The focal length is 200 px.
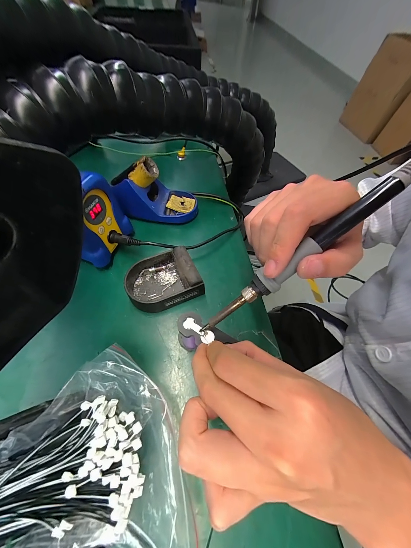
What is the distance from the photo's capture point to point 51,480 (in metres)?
0.154

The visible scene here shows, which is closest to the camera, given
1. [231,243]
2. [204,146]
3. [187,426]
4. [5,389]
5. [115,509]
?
[187,426]

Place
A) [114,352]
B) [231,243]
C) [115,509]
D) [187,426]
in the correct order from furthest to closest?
[231,243], [114,352], [115,509], [187,426]

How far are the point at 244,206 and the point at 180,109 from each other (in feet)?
1.968

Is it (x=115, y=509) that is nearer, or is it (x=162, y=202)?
(x=115, y=509)

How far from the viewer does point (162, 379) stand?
234mm

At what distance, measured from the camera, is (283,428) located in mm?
96

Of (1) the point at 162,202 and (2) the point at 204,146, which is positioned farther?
(2) the point at 204,146

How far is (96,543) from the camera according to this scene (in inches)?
5.20

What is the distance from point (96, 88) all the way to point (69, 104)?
37mm

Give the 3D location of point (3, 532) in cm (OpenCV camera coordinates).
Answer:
(-14.9, 19.0, 14.5)

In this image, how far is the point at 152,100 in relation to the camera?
27.9 centimetres

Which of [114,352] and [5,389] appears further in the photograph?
[5,389]

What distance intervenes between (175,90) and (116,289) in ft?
1.019

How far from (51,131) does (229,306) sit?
0.285 m

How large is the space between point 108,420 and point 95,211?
237mm

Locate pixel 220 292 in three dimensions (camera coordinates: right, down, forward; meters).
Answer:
(0.023, 0.029, 0.298)

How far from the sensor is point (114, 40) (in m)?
0.332

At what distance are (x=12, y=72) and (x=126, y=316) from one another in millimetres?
319

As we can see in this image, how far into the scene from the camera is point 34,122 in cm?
21.6

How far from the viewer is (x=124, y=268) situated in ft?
1.028

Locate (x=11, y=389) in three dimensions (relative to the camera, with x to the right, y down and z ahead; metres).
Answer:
(-0.219, 0.130, 0.222)

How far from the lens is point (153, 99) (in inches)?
10.96
